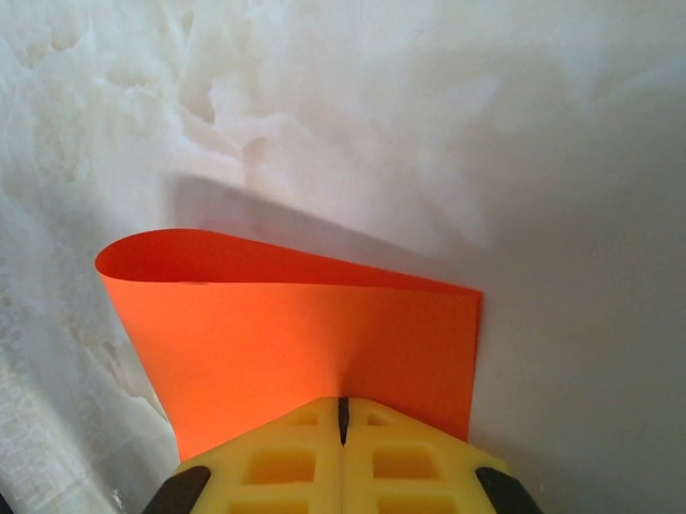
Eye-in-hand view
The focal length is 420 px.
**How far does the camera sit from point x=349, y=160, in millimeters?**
Approximately 79 millimeters.

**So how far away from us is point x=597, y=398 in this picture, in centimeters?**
6.3 centimeters from the camera.

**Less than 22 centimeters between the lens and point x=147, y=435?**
Yes.

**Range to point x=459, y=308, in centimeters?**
Close to 7.1 centimeters.

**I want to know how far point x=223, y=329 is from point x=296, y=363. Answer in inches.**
Best guess: 0.8 inches.

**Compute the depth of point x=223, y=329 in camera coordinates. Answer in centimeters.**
It's roughly 9.9 centimeters from the lens.

